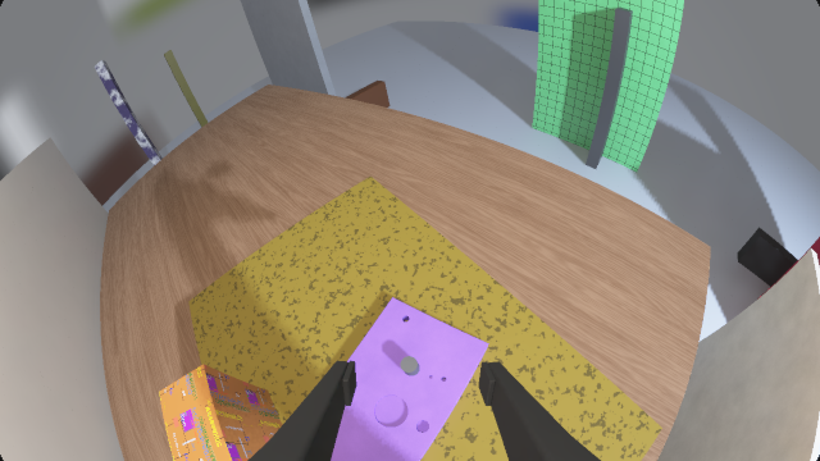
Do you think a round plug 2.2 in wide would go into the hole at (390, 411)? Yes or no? no
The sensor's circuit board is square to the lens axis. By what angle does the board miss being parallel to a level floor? 40 deg
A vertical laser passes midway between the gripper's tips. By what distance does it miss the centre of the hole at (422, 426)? 1.1 in
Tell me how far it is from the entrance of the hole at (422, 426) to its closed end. 0.3 in
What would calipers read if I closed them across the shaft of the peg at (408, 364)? 0.7 in
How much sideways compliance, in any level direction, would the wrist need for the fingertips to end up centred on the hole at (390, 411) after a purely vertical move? 2.2 in
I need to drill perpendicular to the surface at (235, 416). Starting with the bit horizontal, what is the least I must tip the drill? 0 deg
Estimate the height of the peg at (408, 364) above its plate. 0.8 in
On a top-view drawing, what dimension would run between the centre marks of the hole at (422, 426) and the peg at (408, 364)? 2.7 in
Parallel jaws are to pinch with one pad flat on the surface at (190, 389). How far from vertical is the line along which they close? 0 deg
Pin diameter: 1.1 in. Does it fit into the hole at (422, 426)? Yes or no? no
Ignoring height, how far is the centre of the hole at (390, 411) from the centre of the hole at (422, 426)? 1.5 in
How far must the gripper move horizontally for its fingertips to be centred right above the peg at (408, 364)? 2.4 in
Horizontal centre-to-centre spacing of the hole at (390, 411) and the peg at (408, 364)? 2.1 in
